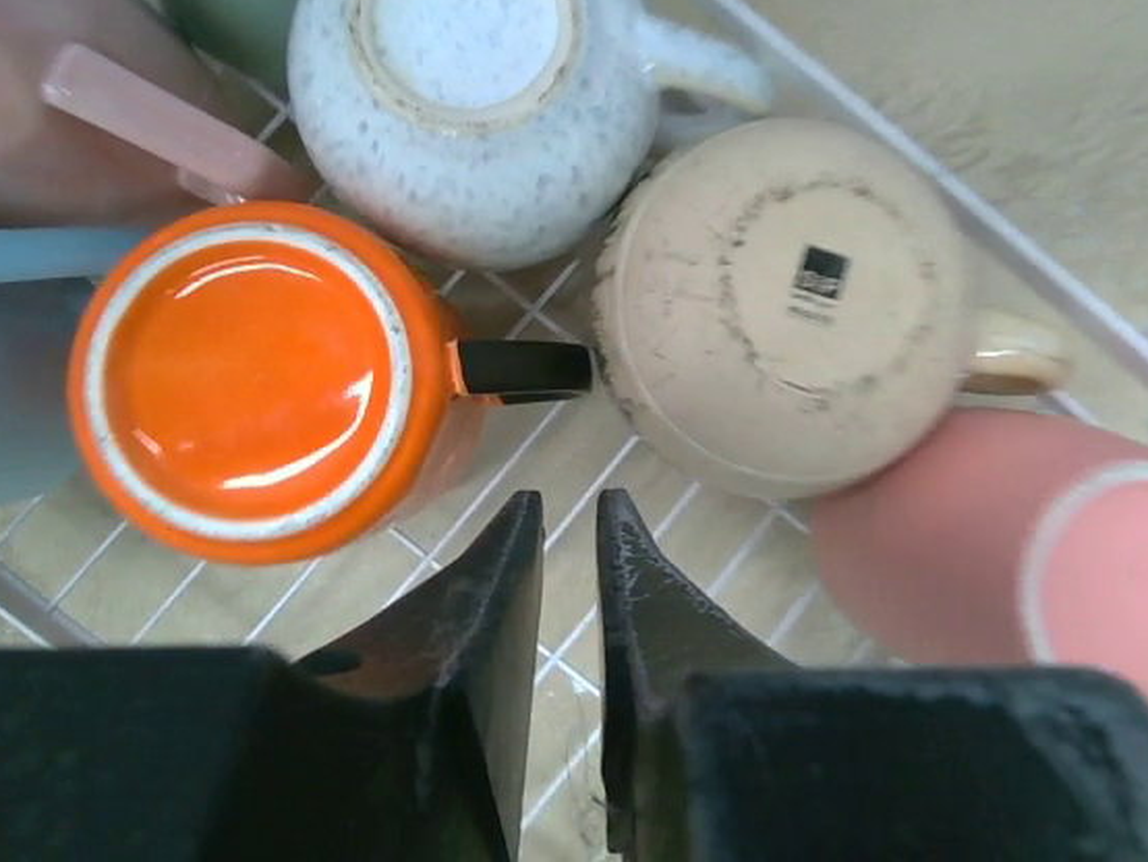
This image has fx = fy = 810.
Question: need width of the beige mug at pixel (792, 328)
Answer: around 9.3 centimetres

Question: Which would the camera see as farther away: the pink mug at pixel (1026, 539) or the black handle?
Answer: the black handle

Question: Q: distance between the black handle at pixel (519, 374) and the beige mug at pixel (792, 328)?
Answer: around 6.8 centimetres

